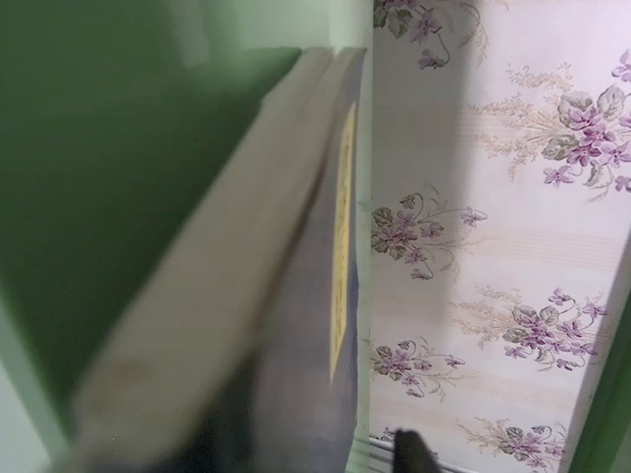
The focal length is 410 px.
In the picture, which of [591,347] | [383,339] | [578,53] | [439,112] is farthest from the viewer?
[383,339]

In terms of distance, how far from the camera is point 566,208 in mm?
376

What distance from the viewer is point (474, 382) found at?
1.813 ft

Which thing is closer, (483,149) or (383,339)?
(483,149)

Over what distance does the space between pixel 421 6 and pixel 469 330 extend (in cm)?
35.5

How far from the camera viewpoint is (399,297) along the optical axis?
20.17 inches

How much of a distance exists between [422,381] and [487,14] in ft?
1.457

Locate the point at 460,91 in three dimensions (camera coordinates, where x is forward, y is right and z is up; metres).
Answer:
(0.351, 0.128, 0.119)

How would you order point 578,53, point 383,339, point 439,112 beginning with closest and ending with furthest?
1. point 578,53
2. point 439,112
3. point 383,339

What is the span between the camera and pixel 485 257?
1.444ft

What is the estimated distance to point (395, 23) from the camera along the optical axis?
13.28 inches

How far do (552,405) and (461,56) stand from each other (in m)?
0.436

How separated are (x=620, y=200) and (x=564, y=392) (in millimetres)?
263

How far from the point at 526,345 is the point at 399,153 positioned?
0.279 meters

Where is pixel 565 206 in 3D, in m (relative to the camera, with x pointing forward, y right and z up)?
(0.375, 0.236, 0.027)

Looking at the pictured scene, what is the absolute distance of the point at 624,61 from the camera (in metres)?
0.298

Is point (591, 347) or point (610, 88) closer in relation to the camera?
point (610, 88)

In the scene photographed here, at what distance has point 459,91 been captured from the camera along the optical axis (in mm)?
351

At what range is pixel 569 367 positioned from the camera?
484 millimetres

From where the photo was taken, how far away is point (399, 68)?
0.356 metres

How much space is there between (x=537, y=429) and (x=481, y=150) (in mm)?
397

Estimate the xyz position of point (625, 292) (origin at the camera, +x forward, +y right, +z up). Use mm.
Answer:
(403, 314, -53)
